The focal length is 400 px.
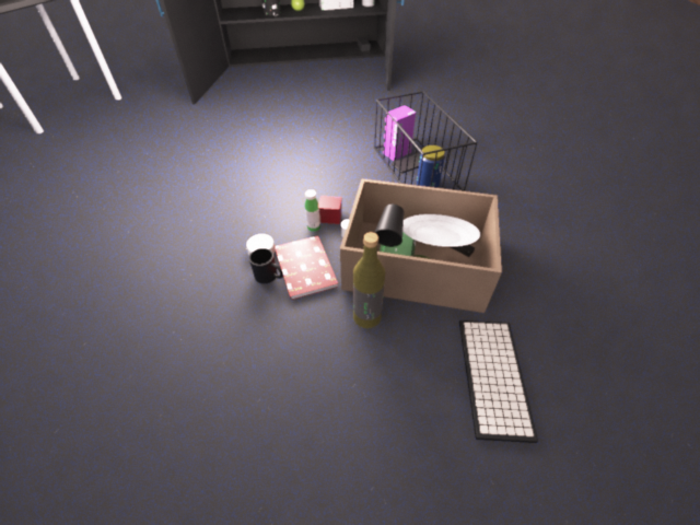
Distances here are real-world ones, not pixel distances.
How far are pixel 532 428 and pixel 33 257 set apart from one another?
1476mm

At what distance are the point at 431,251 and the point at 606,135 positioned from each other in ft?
3.525

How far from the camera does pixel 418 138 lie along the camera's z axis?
1680mm

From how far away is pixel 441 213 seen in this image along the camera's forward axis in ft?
4.053

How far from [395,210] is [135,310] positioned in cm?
76.8

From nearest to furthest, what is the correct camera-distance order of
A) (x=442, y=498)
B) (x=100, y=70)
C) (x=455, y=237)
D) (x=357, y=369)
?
(x=442, y=498), (x=357, y=369), (x=455, y=237), (x=100, y=70)

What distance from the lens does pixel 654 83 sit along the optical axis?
79.12 inches

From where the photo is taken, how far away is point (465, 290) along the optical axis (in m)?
1.034

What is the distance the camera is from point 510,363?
970 mm

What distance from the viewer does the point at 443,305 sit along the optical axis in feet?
3.609

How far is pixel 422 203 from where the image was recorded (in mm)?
1222

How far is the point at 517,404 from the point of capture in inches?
35.55

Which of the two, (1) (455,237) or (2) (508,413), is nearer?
(2) (508,413)

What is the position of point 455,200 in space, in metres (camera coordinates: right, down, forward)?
(0.315, -0.185, 1.188)

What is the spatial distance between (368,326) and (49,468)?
0.756m

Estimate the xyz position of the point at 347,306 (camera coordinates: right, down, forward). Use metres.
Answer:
(-0.008, 0.123, 1.103)

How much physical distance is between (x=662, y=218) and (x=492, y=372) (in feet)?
2.973

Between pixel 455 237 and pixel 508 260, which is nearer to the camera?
pixel 455 237

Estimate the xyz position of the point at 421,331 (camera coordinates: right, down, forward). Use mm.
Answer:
(189, 183, 1047)

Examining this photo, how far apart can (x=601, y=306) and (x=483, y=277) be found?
38.8 cm

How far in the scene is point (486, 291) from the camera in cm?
102.1

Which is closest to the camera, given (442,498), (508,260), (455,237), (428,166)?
(442,498)

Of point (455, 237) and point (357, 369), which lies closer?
point (357, 369)
